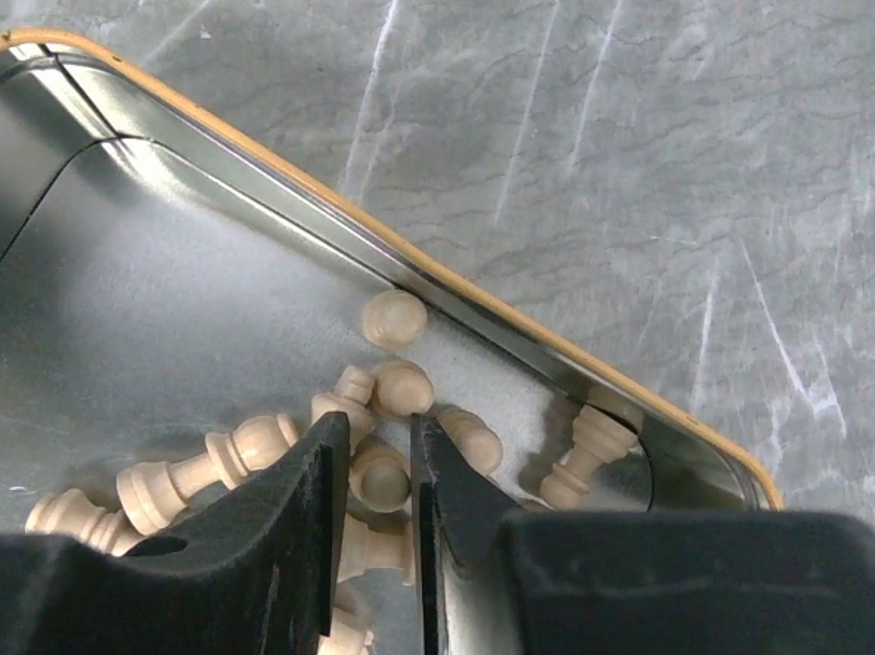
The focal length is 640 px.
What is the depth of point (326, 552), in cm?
11.6
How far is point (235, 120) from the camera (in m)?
0.171
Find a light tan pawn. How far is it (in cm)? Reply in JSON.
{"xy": [160, 486], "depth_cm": 14.9}
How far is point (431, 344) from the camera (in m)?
0.174
